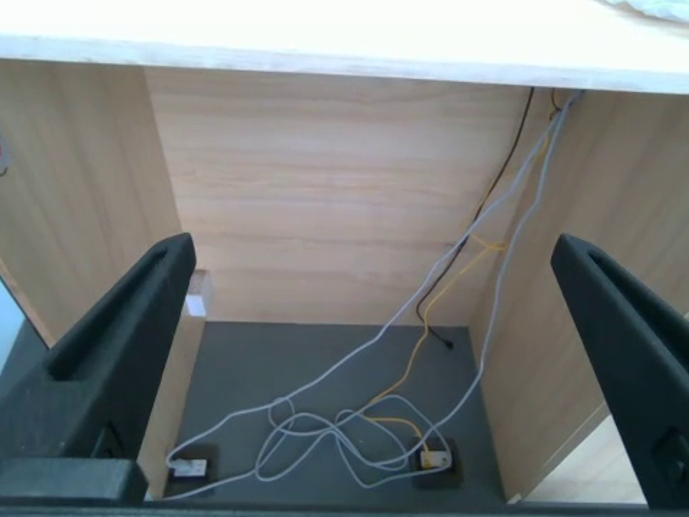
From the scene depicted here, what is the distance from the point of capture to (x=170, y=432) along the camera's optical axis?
1063 mm

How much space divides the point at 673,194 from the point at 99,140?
76.4 centimetres

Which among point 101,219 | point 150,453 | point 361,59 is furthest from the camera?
point 150,453

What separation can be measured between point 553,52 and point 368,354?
1062 mm

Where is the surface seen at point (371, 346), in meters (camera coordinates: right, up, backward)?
(0.074, -0.241, -1.294)

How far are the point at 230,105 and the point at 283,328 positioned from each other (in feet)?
2.147

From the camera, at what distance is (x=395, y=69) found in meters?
0.279

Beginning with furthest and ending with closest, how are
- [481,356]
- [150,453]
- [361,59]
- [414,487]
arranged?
[481,356]
[414,487]
[150,453]
[361,59]

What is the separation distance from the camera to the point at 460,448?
1137mm

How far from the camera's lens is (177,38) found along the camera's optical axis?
269 mm

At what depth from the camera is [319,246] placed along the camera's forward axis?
113.4 centimetres

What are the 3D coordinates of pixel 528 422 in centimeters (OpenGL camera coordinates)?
(38.1, -33.9, -98.0)

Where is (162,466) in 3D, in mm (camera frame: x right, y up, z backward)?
(-388, -445, -1016)

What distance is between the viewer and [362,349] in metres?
1.287

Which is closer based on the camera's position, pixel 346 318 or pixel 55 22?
pixel 55 22

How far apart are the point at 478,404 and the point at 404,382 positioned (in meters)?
0.194

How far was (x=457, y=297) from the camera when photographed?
1.272 metres

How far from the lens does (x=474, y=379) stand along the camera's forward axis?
1248mm

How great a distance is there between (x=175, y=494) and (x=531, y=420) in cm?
77.7

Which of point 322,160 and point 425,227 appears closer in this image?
point 322,160

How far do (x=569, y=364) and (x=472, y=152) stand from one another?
17.07 inches

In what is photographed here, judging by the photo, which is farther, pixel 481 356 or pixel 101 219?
pixel 481 356

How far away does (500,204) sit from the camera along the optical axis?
1044mm
